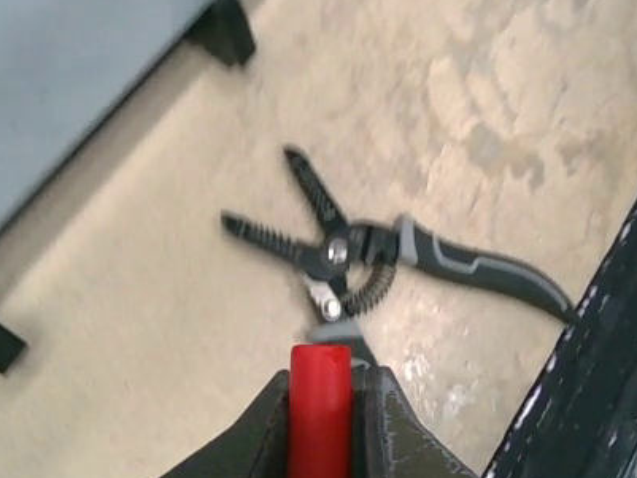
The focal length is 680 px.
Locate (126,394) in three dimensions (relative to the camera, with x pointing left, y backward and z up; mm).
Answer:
(69, -253, -57)

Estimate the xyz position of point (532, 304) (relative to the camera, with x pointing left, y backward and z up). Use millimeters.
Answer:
(-102, -316, -31)

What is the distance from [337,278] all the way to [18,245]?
0.120m

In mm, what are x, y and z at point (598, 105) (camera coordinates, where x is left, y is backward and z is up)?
(-155, -367, 74)

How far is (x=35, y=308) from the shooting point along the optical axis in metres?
0.251

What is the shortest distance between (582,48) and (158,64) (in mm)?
236

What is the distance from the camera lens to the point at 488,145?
336 mm

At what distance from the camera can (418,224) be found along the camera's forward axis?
0.310 metres

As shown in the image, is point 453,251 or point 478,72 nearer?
point 453,251

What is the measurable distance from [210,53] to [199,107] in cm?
2.4

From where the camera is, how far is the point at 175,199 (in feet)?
0.909

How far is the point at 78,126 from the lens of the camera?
0.801ft

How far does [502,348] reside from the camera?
0.309 meters

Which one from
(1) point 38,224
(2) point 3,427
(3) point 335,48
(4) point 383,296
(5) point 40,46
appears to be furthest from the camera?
(3) point 335,48

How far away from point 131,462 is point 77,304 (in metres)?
0.061

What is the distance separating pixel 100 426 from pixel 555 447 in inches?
7.71

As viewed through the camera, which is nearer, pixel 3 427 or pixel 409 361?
pixel 3 427

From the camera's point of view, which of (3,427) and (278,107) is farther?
(278,107)

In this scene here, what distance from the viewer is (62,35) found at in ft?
0.714

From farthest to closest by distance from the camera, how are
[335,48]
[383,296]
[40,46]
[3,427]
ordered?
[335,48]
[383,296]
[3,427]
[40,46]

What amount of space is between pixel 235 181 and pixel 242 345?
0.068 m

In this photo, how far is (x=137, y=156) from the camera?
276 mm

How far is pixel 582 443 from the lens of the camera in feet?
1.004
